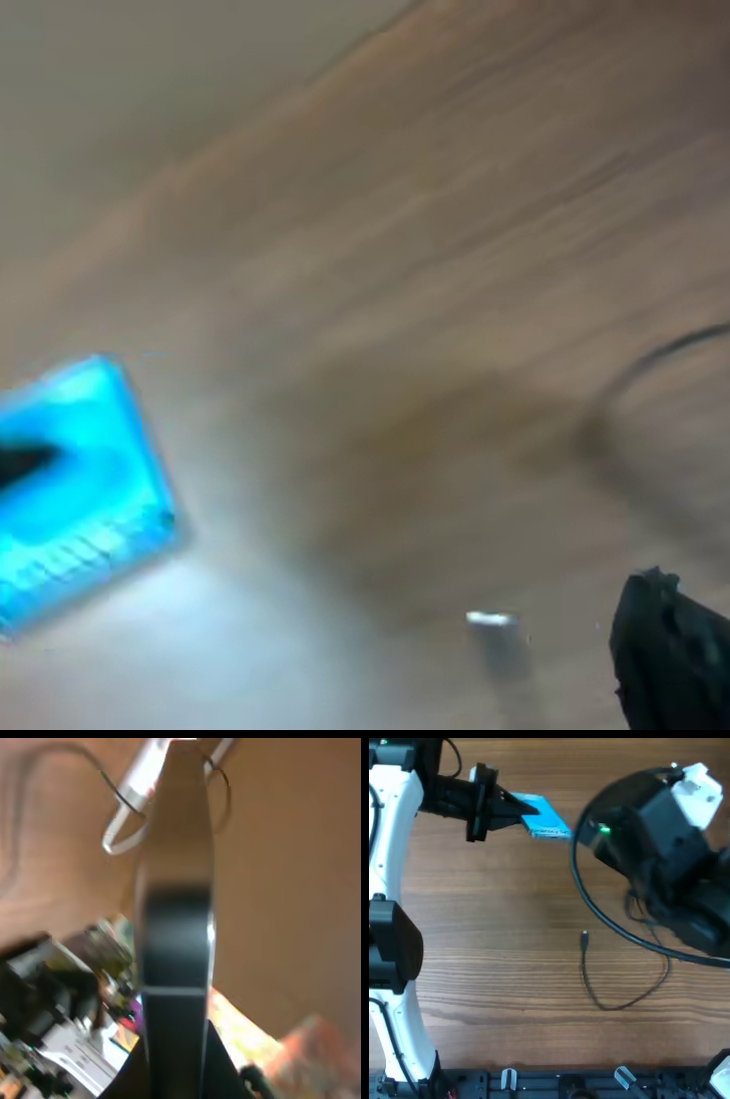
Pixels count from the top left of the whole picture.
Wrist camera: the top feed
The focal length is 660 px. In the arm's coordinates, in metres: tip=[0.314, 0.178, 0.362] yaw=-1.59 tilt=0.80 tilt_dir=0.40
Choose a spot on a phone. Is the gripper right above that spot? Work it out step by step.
Phone: at (72, 497)
Where the gripper would land: (526, 567)
Error right in the image ≈ -0.128 m
Error up in the image ≈ 0.027 m
Image right, in the arm's axes = (cos(yaw), sin(yaw)) = (cos(-1.59), sin(-1.59)) = (-0.019, -1.000)
Image up, in the arm's axes = (-sin(yaw), cos(yaw)) = (1.000, -0.019)
Move = error right × image right + error up × image up = -0.128 × (-0.019, -1.000) + 0.027 × (1.000, -0.019) = (0.029, 0.127) m
Target = tip + move = (0.314, 0.178) + (0.029, 0.127) = (0.343, 0.305) m
Distance to move = √(0.029² + 0.127²) = 0.130 m
Lined up (within 0.02 m)? 0.130 ≥ 0.02, so no
